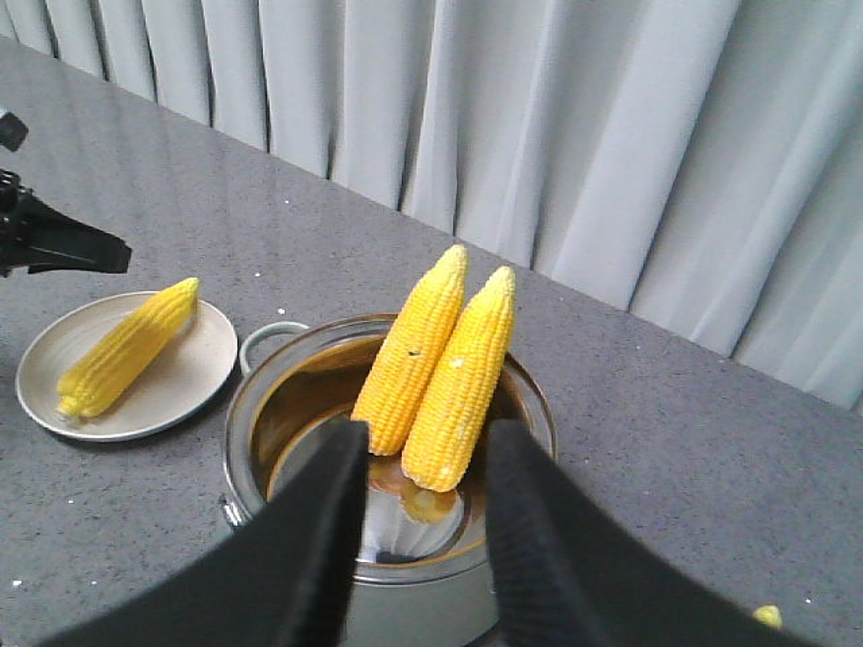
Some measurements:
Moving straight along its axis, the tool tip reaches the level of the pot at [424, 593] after 20.1 centimetres.
